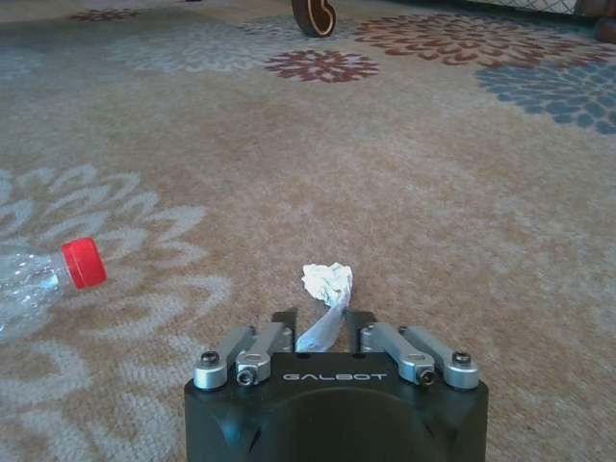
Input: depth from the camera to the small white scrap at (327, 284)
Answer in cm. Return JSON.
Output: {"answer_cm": 26.0}
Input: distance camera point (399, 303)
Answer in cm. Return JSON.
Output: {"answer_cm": 25.8}
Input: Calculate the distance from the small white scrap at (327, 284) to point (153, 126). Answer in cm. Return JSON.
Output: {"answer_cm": 35.2}
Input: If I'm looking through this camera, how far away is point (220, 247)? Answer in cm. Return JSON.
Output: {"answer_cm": 30.3}
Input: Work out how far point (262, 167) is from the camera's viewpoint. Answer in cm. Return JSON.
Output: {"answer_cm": 40.2}
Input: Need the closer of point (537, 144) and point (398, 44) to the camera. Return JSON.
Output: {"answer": "point (537, 144)"}
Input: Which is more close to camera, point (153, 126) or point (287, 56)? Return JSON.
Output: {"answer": "point (153, 126)"}
